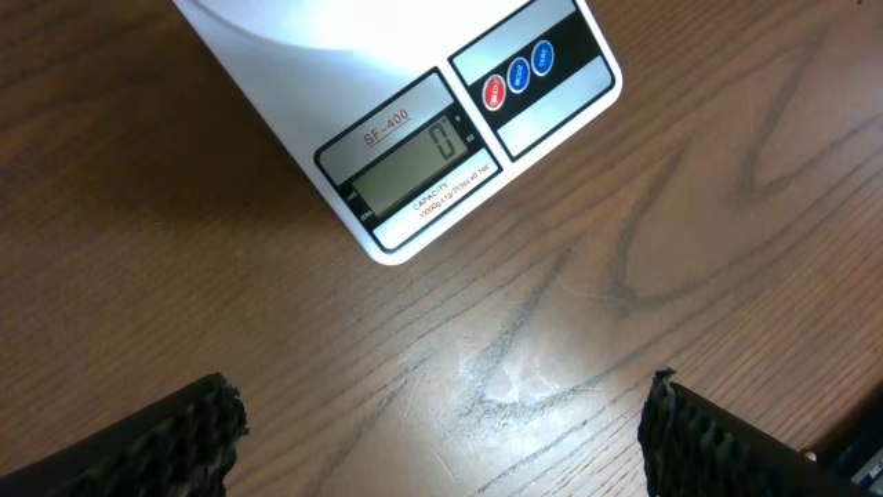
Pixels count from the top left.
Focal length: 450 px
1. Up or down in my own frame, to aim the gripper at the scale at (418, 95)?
up
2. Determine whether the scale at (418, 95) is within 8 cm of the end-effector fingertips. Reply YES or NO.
NO
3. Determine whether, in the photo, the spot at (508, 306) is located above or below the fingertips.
above
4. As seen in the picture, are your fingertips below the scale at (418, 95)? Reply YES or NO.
YES
